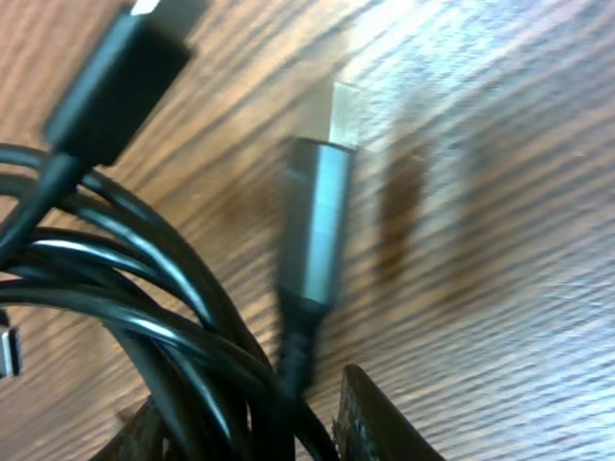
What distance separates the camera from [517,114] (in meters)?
0.103

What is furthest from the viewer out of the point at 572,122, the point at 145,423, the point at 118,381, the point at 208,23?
the point at 118,381

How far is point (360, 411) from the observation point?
0.075 meters

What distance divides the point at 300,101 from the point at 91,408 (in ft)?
0.480

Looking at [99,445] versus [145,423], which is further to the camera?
[99,445]

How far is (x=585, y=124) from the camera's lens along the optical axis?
0.325ft

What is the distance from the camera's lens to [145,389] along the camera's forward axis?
0.524 ft

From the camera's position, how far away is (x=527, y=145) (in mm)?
104

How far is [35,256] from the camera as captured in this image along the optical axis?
0.278 feet

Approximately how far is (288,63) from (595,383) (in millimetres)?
111

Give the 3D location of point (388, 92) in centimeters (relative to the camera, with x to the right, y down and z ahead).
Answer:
(2.0, -3.4, 11.1)

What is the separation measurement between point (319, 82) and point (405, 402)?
92mm

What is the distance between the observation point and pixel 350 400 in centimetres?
8.2

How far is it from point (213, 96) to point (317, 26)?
0.116ft

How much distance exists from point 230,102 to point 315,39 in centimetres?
3.0

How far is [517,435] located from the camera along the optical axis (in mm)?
119

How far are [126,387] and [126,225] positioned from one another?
0.106m

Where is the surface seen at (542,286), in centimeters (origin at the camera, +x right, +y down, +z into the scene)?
(5.6, 1.4, 10.9)

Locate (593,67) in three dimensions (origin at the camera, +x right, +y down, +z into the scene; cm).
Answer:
(6.1, -3.5, 9.6)

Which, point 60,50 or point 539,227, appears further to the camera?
point 60,50

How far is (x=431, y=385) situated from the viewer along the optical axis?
12.3cm

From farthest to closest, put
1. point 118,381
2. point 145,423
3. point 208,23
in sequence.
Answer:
1. point 118,381
2. point 208,23
3. point 145,423
